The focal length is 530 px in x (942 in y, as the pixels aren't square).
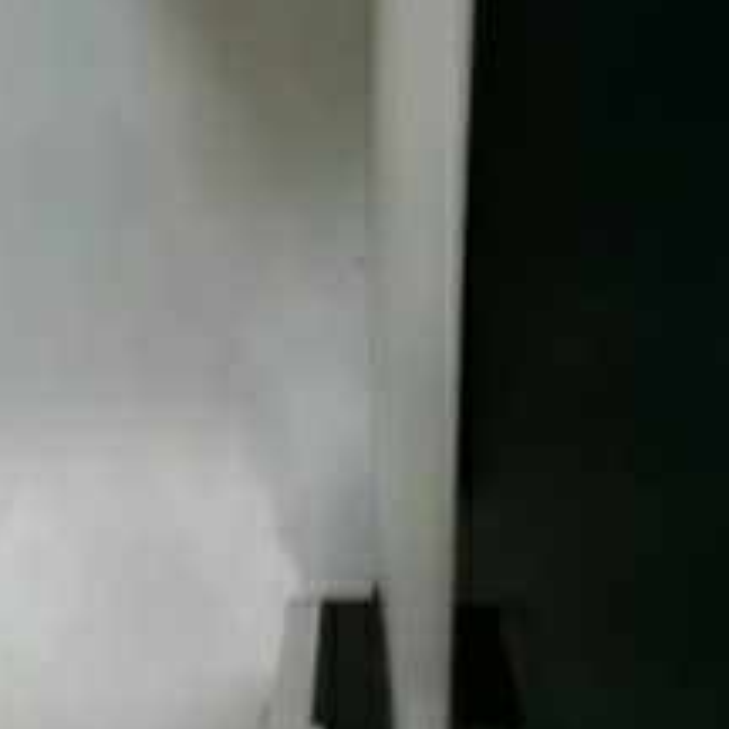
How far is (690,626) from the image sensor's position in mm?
113

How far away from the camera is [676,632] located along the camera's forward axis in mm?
113

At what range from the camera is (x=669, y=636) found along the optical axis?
11.3cm

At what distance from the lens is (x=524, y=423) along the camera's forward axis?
0.324ft

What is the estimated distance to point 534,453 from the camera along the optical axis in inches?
3.95

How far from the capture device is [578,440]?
0.330ft

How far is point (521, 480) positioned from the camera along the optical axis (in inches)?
4.00

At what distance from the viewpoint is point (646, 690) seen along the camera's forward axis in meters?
0.12
